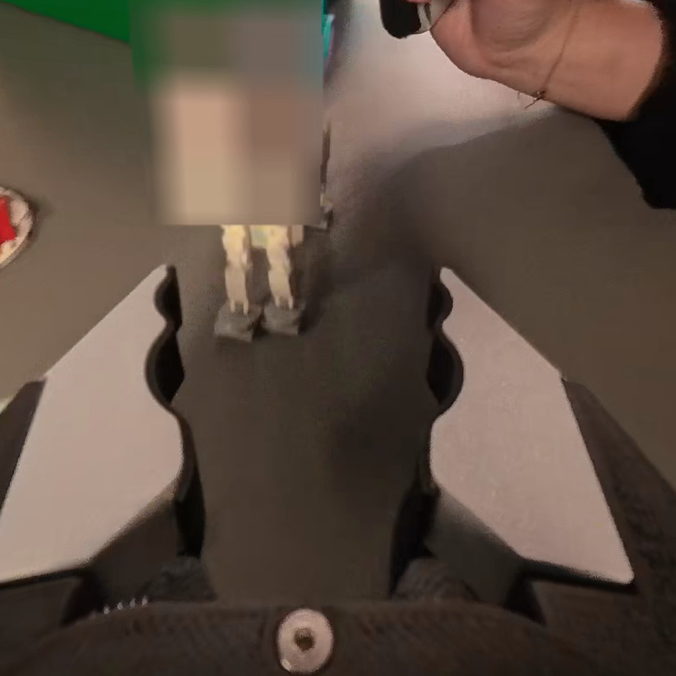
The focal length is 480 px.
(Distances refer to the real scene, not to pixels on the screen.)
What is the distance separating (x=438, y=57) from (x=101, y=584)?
0.367 metres

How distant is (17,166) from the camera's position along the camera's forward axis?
24.2 cm

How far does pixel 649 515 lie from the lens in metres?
0.071

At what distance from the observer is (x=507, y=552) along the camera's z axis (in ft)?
0.215

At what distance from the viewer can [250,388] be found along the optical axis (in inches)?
7.32

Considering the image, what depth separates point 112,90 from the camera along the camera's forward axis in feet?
0.929

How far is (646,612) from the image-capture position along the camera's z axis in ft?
0.199

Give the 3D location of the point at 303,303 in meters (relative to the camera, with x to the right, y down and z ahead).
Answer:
(-0.016, -0.015, 0.204)

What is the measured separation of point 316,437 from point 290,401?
17mm

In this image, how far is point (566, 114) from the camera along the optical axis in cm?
30.1

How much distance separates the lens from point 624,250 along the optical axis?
240 millimetres

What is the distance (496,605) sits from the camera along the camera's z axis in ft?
0.232

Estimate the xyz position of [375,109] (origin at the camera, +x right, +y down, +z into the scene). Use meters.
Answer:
(0.022, -0.142, 0.291)

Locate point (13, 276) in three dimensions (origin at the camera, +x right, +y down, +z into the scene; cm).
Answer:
(-14.6, -2.8, 20.5)
